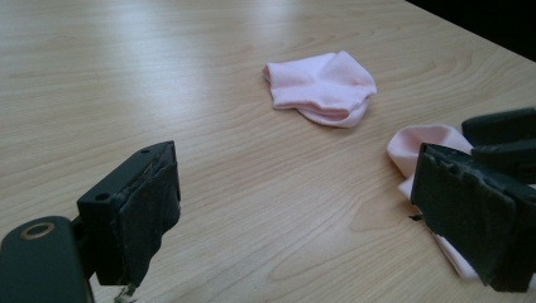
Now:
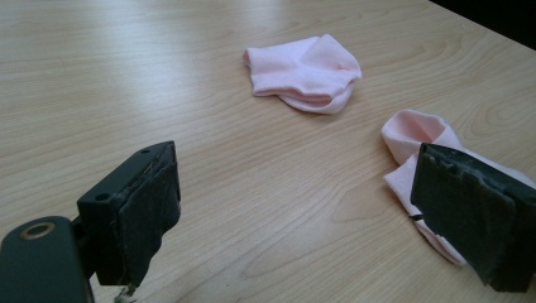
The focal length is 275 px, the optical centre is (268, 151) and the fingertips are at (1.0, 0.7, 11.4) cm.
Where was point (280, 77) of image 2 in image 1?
[298, 92]
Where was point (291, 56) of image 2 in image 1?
[309, 71]
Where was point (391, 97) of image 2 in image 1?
[404, 112]
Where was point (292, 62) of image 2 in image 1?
[310, 77]
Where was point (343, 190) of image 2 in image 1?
[360, 200]
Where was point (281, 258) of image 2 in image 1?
[304, 263]
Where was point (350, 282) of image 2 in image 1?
[370, 288]
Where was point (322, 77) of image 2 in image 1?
[340, 92]
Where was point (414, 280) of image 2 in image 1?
[430, 289]
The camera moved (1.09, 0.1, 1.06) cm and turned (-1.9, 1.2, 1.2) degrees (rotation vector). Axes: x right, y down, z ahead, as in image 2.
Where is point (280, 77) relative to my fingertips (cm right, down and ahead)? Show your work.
Same point in image 1: (298, 92)
Lens distortion: small, but the point shifts too little to triangulate reliably
Depth by eye ≈ 22.7 cm
Right of the camera = (x - centre x) * depth / focal length = (280 - 268) * 22.7 / 275 = 1.0 cm
Down from the camera = (y - centre y) * depth / focal length = (77 - 151) * 22.7 / 275 = -6.1 cm
From the fingertips = (right, down, depth) - fingertips = (1.0, -6.1, 22.7) - (1.0, 0.7, 11.4) = (0.0, -6.8, 11.3) cm
Between the fingers? no
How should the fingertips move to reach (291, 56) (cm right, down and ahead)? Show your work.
Same point in image 1: (309, 71)
Lens distortion: small
With the camera's turn undone = (309, 71) rotated by (1.9, -1.2, -1.2) degrees = (302, 60)
Disparity in x = 302 - 291 = 11 px
Pixels from centre = 302 - 268 = 34 px
Depth = (focal length * move right - pixels from centre * move ahead) / disparity = (275 * 1.09 - 34 * 1.06) / 11 = (299.75 - 36.04) / 11 = 263.71 / 11 = 24.0 cm
Right of the camera = (x - centre x) * depth / focal length = (291 - 268) * 24.0 / 275 = 2.0 cm
Down from the camera = (y - centre y) * depth / focal length = (56 - 151) * 24.0 / 275 = -8.3 cm
From the fingertips = (right, down, depth) - fingertips = (2.0, -8.3, 24.0) - (1.0, 0.7, 11.4) = (1.0, -9.0, 12.6) cm
Between the fingers? no
